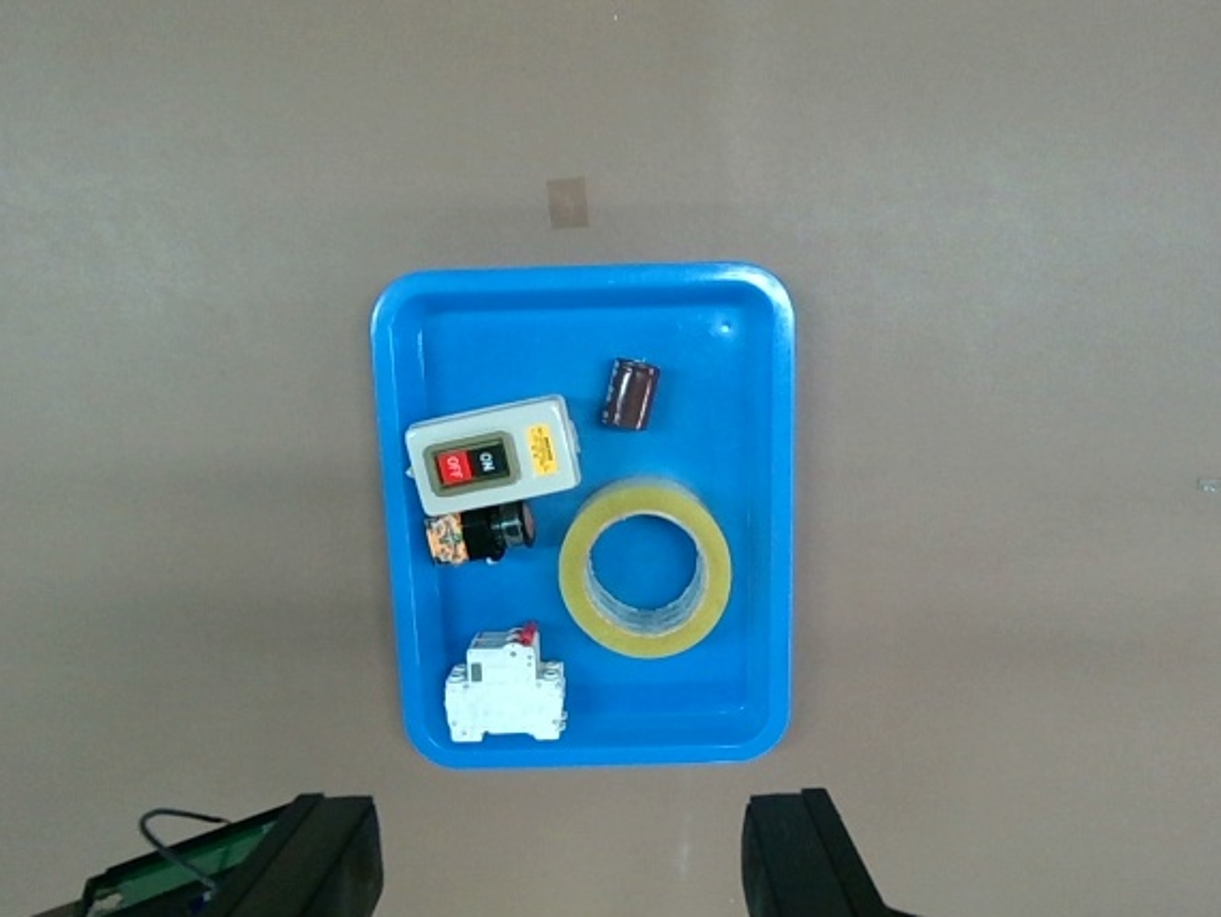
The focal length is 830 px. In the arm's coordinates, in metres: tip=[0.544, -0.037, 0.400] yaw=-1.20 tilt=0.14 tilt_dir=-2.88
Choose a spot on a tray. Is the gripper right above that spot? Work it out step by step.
Tray: at (588, 283)
Where the gripper would land: (606, 493)
Error right in the image ~ -0.010 m
Error up in the image ~ 0.127 m
Image right, in the arm's axes = (cos(yaw), sin(yaw)) = (cos(-1.20), sin(-1.20)) = (0.362, -0.932)
Image up, in the arm's axes = (-sin(yaw), cos(yaw)) = (0.932, 0.362)
Move = error right * image right + error up * image up = -0.010 * (0.362, -0.932) + 0.127 * (0.932, 0.362) = (0.115, 0.055) m
Target = tip + move = (0.544, -0.037) + (0.115, 0.055) = (0.659, 0.018) m
Length of the move = sqrt(0.115**2 + 0.055**2) = 0.127 m
Lined up (within 0.02 m)? 0.127 >= 0.02, so no
